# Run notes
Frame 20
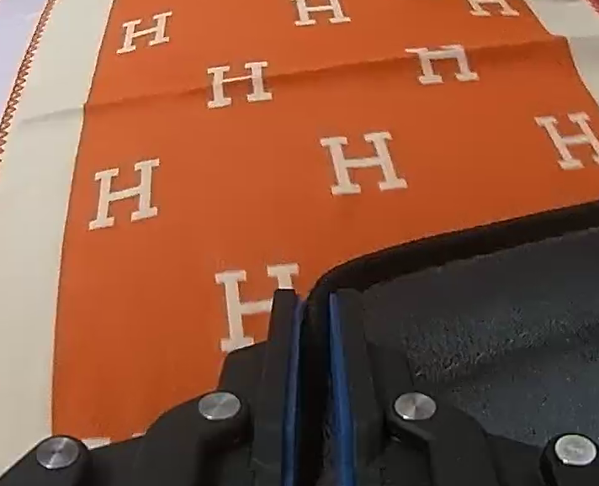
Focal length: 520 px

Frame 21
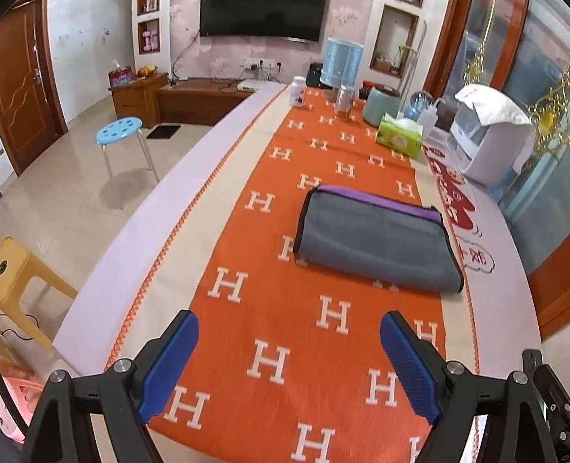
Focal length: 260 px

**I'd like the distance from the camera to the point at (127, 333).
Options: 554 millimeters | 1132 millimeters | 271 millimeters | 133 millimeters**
271 millimeters

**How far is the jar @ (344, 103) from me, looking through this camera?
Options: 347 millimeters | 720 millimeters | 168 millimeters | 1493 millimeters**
720 millimeters

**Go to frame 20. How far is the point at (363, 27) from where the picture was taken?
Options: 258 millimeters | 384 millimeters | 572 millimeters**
384 millimeters

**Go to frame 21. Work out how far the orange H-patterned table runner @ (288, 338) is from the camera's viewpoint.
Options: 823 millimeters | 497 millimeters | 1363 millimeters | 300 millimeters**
300 millimeters

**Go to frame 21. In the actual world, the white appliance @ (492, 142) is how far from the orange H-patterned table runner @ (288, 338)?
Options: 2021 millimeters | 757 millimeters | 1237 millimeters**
757 millimeters

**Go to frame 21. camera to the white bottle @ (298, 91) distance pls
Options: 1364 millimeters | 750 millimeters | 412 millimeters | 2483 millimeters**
750 millimeters

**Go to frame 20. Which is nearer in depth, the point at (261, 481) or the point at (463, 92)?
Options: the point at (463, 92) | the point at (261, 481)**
the point at (261, 481)

